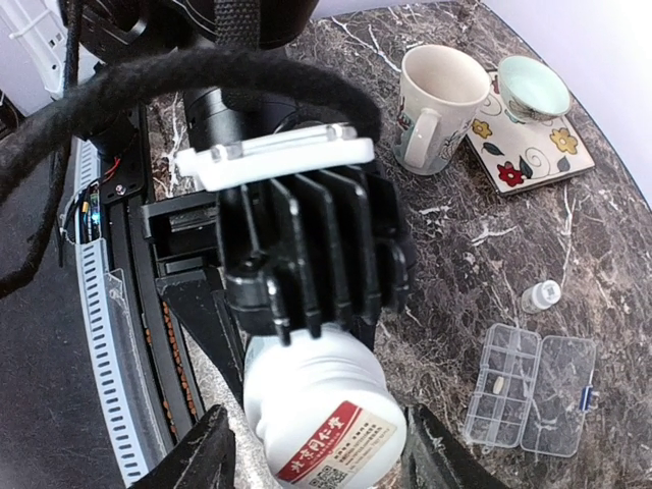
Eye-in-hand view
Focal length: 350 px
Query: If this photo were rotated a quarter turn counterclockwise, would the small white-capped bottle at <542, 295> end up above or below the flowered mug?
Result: Above
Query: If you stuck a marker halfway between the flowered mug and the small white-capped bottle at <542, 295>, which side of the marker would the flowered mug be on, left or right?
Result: Left
